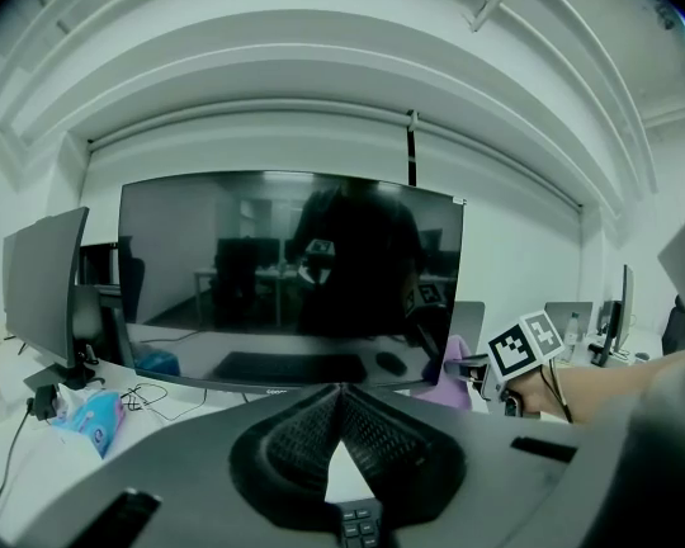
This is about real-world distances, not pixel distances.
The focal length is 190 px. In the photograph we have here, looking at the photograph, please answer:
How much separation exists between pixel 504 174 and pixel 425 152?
1.743ft

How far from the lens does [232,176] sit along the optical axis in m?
0.247

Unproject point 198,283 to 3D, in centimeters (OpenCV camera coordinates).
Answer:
(-22.0, 1.1, 25.3)

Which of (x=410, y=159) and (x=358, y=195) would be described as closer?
(x=358, y=195)

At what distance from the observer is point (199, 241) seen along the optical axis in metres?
0.248

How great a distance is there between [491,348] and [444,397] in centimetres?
16.4

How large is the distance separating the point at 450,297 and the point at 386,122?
831 mm

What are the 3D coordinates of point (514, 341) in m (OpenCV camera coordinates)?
(0.219, 0.082, 0.186)

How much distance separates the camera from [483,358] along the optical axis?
244mm

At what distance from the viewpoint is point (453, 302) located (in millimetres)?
324

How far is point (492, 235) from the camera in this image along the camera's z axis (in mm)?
817

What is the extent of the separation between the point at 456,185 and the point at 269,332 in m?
0.959

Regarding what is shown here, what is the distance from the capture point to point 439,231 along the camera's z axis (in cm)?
30.4

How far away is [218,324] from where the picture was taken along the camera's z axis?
26.3 centimetres

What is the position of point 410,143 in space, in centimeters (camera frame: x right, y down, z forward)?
(30.0, -58.6, 75.3)

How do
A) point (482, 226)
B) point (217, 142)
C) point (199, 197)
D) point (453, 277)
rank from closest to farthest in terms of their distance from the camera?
point (199, 197) < point (453, 277) < point (217, 142) < point (482, 226)

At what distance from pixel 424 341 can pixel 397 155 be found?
767 millimetres

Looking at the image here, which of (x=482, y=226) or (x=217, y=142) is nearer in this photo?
(x=217, y=142)

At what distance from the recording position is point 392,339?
30.9cm

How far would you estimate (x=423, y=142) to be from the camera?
760 mm

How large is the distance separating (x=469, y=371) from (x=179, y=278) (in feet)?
1.619

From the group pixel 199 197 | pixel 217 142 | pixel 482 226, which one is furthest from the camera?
pixel 482 226

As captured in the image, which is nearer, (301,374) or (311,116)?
(301,374)
